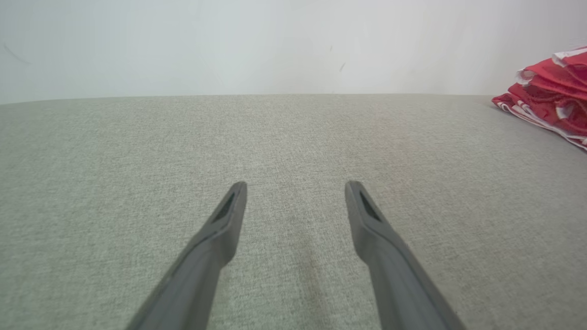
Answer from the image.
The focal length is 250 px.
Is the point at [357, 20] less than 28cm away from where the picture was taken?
no
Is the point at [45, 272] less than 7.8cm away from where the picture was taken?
no
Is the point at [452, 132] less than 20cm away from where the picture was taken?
no
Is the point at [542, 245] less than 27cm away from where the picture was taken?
yes
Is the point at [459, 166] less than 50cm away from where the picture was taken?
yes
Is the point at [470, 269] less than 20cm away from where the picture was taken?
yes
